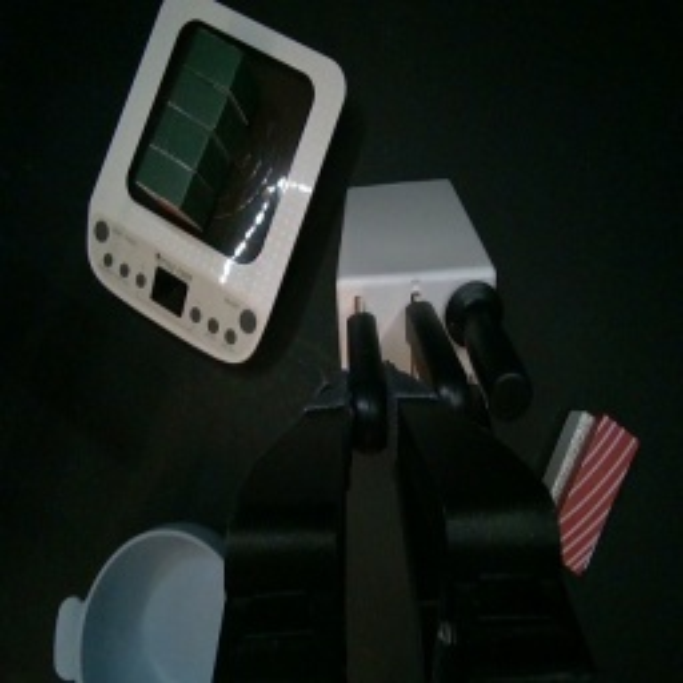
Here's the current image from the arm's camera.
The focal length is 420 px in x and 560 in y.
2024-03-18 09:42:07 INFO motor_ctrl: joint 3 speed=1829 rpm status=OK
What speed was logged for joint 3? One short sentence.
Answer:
The logged speed for joint 3 was 1829 rpm.
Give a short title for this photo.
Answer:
Gripper over items on dark surface
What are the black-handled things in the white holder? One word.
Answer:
Knives
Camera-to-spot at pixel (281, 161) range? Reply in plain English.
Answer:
31.4 centimetres or so.
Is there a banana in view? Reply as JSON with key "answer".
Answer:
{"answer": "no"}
